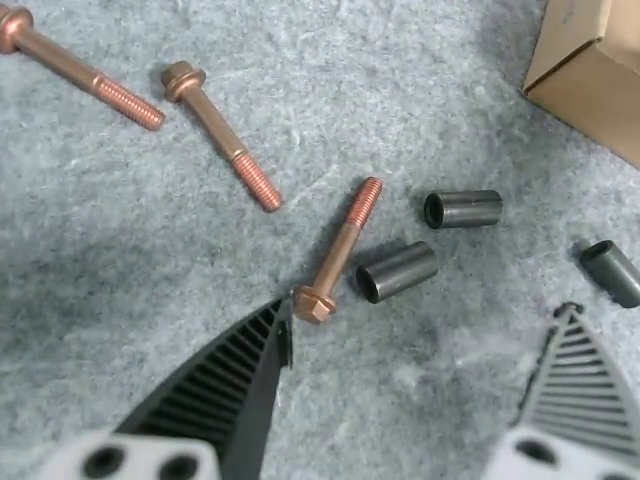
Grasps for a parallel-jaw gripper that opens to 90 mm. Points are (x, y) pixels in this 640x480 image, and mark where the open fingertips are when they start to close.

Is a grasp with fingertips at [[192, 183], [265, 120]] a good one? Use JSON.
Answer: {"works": true}

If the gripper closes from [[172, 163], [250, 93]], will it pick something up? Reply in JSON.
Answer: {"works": true}

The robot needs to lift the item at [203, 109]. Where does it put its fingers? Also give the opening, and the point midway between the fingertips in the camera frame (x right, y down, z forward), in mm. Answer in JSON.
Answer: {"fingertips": [[191, 157], [256, 126]], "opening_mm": 33, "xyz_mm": [-43, -44, 201]}

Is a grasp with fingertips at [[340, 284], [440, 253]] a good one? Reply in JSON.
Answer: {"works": true}

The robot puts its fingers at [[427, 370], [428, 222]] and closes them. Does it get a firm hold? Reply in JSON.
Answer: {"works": false, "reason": "blocked"}

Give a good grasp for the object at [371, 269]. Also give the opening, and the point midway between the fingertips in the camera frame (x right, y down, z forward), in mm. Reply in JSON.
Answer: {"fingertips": [[391, 203], [398, 351]], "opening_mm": 69, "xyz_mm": [34, 16, 207]}

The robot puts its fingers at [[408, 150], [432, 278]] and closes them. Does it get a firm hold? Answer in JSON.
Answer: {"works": false, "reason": "slips"}

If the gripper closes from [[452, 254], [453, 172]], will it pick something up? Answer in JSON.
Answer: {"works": true}

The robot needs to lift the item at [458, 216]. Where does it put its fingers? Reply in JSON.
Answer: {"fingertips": [[453, 176], [465, 251]]}

